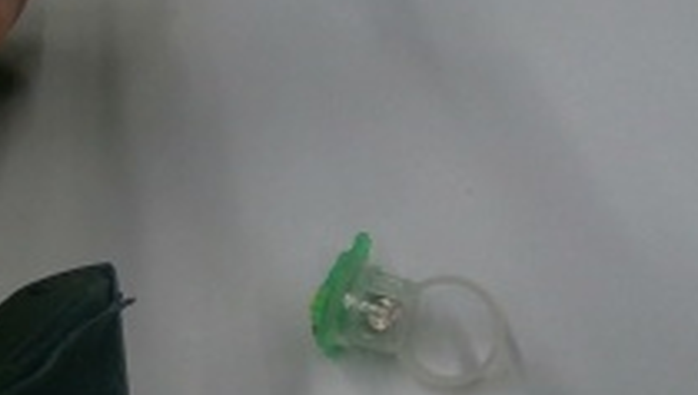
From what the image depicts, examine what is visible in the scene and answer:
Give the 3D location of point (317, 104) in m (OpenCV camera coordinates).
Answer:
(-0.008, -0.023, 0.182)

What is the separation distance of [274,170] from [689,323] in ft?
0.31

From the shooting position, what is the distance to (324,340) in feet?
0.42

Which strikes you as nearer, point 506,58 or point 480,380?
point 480,380

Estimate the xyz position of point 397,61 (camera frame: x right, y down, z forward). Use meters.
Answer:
(0.013, -0.035, 0.190)

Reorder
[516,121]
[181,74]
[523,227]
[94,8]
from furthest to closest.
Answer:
[94,8] > [181,74] > [516,121] > [523,227]

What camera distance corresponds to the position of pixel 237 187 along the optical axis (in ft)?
0.55

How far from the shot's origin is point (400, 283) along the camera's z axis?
5.17 inches

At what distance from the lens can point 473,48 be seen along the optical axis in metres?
0.19

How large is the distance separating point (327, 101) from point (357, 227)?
4.1 centimetres

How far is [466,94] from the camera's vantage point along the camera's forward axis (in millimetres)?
180

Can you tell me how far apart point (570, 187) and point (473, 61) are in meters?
0.05

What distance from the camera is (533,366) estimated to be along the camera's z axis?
0.429 feet

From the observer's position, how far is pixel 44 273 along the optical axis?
15.5 cm

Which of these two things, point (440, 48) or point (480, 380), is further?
point (440, 48)

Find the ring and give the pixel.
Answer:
(367, 307)

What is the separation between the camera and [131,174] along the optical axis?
0.17 m

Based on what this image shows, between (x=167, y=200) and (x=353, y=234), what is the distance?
44mm
